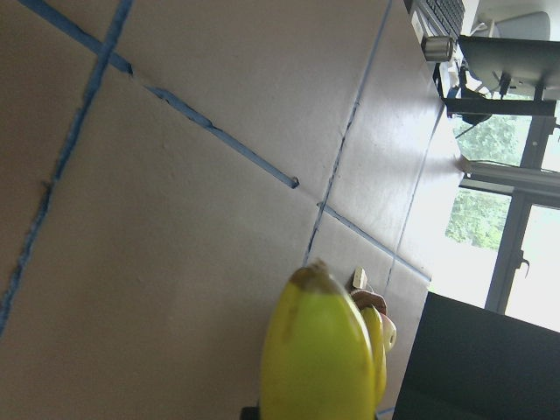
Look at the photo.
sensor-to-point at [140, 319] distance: 38 cm
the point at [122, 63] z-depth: 32 cm
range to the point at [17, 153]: 27 cm
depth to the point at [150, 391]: 41 cm
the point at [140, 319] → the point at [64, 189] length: 14 cm
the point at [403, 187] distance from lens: 84 cm
